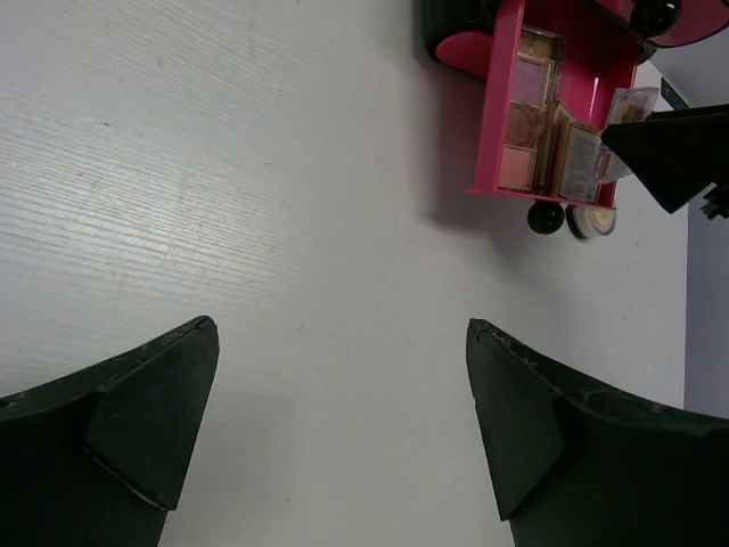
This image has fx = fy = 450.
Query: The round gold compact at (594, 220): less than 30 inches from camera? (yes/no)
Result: Yes.
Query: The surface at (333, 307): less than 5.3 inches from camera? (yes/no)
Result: No.
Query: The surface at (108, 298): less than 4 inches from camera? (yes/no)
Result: No.
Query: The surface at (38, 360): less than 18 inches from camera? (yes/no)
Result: Yes.
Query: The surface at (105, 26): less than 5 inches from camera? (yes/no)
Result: No.
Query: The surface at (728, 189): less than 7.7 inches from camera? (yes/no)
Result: No.
